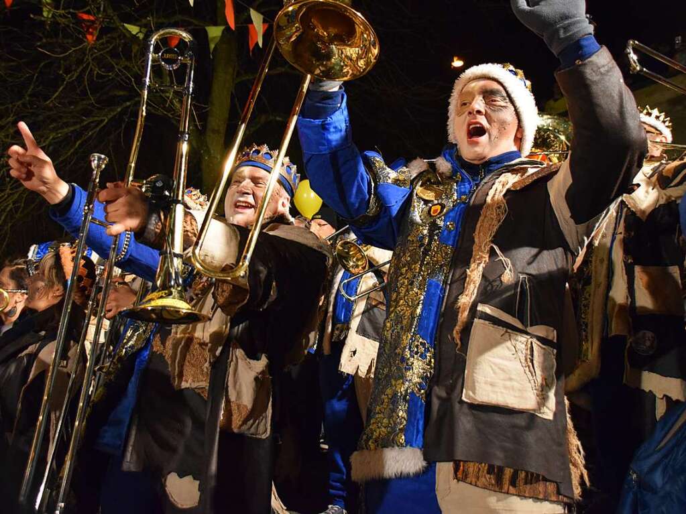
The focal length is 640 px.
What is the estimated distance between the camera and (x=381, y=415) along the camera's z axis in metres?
2.06

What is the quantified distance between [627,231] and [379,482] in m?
1.43

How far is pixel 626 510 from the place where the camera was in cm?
202

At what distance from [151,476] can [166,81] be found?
6.57 m

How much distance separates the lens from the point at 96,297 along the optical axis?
340 cm

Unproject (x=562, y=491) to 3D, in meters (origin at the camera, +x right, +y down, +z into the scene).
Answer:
(0.61, 0.65, 1.78)

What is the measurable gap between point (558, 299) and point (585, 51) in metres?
0.74

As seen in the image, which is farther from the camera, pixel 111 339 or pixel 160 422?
pixel 111 339

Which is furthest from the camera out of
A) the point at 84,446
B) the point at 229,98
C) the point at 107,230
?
the point at 229,98

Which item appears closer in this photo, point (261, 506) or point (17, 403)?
point (261, 506)

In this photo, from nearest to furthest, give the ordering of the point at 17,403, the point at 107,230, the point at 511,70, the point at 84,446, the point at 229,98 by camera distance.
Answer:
1. the point at 107,230
2. the point at 511,70
3. the point at 84,446
4. the point at 17,403
5. the point at 229,98

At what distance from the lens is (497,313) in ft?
6.34

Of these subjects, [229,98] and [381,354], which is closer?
[381,354]

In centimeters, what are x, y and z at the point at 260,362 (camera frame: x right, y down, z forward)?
(-39, 50, 306)

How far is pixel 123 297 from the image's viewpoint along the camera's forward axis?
3.72 m

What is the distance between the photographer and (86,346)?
493 centimetres

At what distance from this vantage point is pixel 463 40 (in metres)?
9.08

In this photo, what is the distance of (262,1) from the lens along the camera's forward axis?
8.30 m

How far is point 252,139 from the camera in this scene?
1029 cm

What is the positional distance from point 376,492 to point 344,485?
242 cm

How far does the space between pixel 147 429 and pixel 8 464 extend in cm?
157

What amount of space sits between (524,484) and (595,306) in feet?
3.55

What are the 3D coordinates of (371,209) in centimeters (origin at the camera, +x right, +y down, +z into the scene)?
(11, -18, 248)
